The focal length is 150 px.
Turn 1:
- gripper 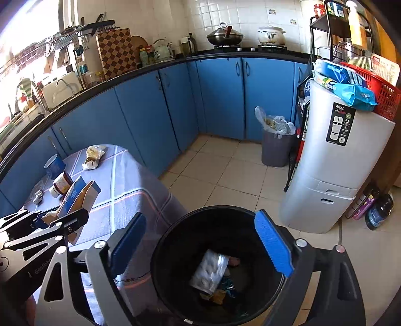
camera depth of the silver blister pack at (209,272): 35.5cm
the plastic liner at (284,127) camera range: 87.3cm
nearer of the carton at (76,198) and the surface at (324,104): the carton at (76,198)
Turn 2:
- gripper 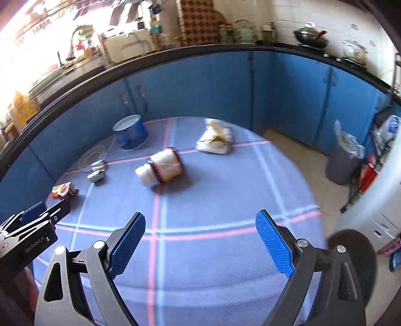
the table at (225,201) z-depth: 20.6cm
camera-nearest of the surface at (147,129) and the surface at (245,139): the surface at (245,139)
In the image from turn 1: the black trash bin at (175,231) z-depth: 26.8cm
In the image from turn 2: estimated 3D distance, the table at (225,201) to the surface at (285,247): 14.1cm
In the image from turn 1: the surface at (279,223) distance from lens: 75.2cm
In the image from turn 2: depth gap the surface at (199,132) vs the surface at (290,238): 25.4cm
